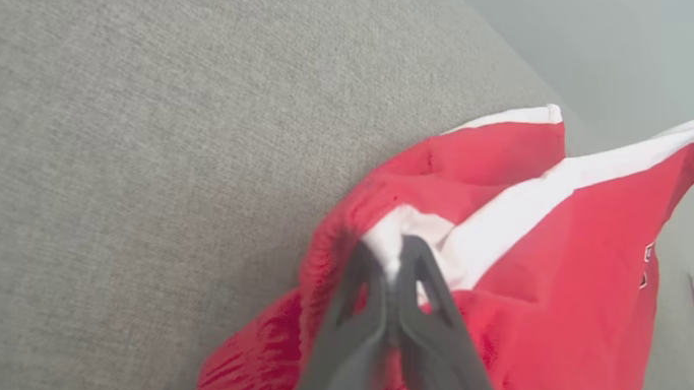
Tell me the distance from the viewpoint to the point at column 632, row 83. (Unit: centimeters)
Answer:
69.9 cm.
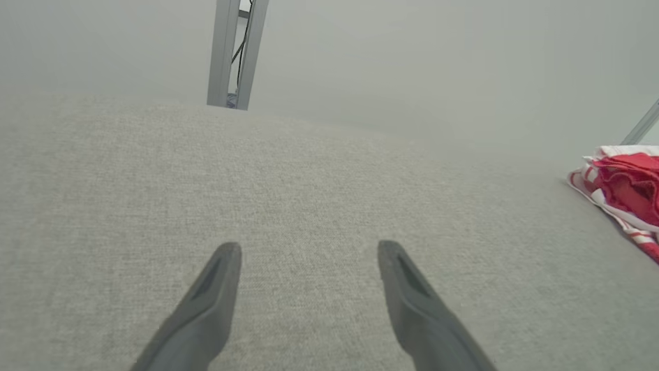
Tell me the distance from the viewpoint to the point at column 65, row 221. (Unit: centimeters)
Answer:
13.2 cm.
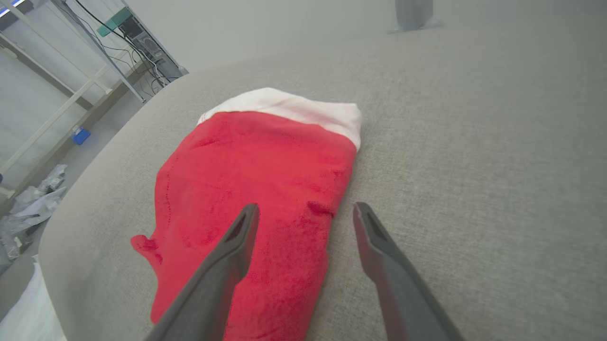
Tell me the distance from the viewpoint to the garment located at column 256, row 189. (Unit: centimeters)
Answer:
14.3 cm.
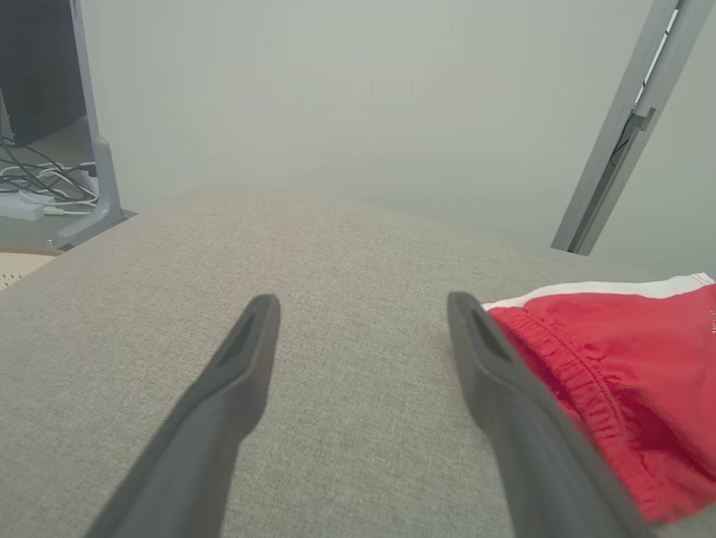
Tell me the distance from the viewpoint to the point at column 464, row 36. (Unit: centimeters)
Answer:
60.0 cm.
